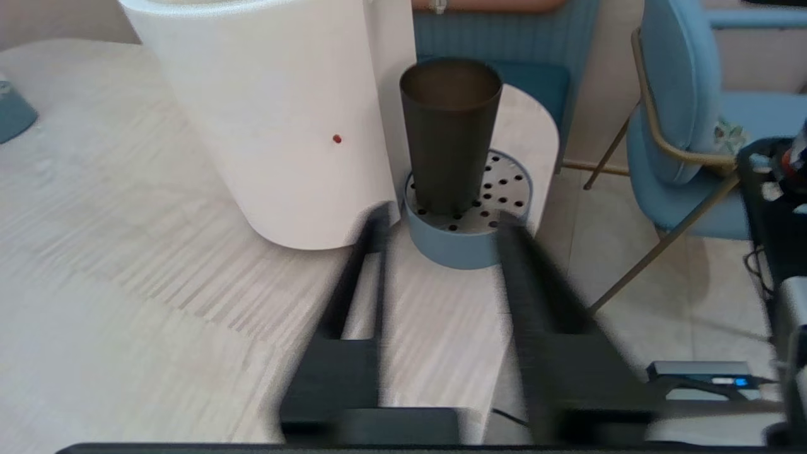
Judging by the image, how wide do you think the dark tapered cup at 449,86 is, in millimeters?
Around 64 mm.
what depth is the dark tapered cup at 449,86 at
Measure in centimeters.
Around 33.6 cm.
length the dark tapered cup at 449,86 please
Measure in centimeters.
Around 12.9 cm.
